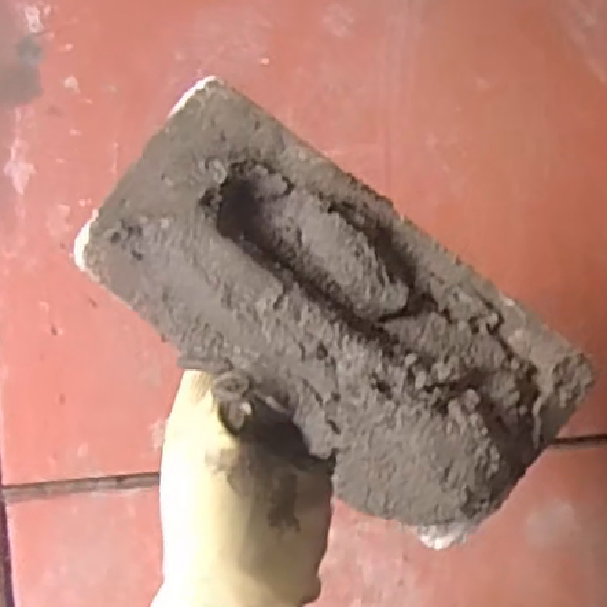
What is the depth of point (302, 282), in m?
0.34
